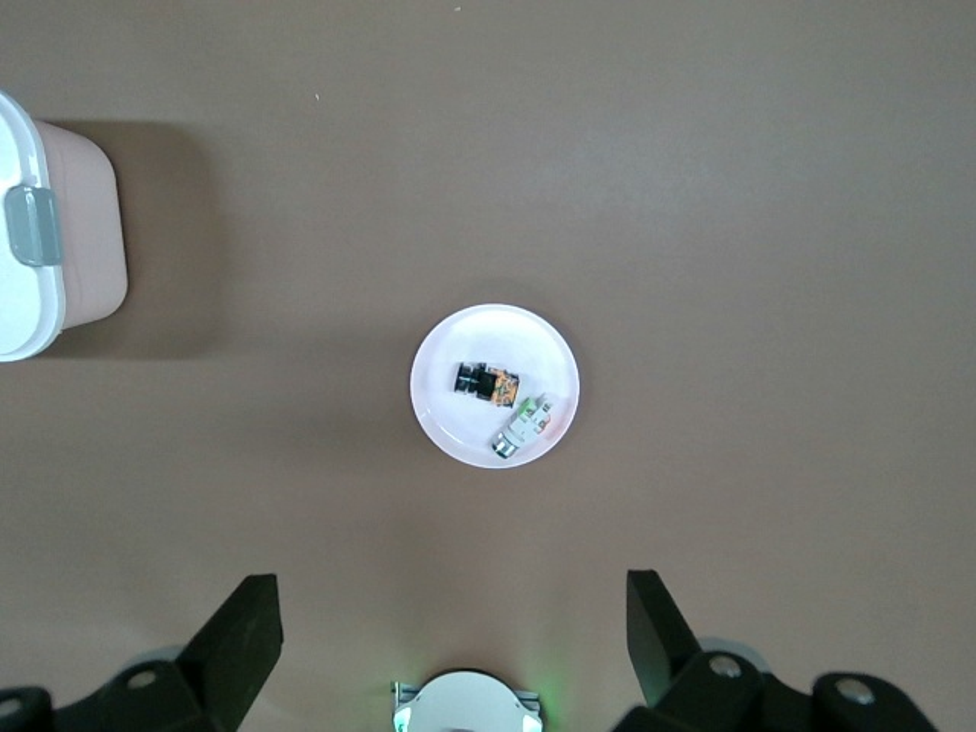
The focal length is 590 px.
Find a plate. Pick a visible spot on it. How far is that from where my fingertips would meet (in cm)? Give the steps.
Where the fingertips would meet: pixel (452, 583), depth ≈ 16.4 cm
Plate: pixel (507, 336), depth ≈ 64.3 cm
Ahead = object depth − fingertip depth = 64.3 − 16.4 = 47.9 cm
Right of the fingertips ≈ 2.8 cm
Down from the fingertips ≈ -9.5 cm
Straight-line distance = √(ahead² + right² + down²) = √(47.9² + 2.8² + (-9.5)²) = 48.9 cm
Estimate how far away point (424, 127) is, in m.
0.608
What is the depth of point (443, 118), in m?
0.605
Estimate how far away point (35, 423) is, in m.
0.703
